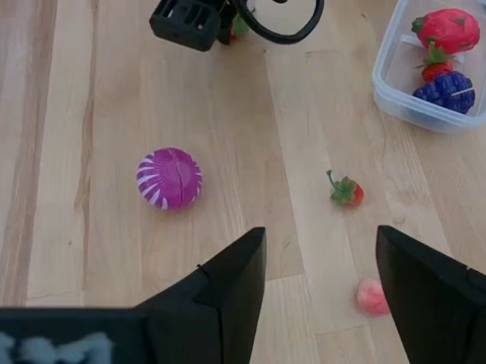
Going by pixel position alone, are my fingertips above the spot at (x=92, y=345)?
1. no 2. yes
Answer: 2.
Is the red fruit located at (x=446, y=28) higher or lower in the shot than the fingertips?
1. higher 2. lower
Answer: 1.
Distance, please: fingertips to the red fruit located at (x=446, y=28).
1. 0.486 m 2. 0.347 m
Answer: 2.
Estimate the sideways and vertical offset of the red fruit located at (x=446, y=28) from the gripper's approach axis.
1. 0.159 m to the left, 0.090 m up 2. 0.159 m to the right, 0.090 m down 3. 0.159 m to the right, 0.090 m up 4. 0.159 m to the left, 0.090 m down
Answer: 3.
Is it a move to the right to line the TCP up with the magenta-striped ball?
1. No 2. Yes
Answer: 1.
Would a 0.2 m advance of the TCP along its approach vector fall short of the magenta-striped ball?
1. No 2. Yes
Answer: 1.
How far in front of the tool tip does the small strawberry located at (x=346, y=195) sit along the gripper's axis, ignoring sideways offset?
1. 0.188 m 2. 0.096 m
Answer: 1.
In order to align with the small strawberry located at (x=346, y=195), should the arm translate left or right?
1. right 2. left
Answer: 1.
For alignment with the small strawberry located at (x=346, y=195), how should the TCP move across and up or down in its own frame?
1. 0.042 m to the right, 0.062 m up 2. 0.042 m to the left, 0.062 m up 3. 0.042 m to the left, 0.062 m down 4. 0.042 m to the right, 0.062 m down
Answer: 4.
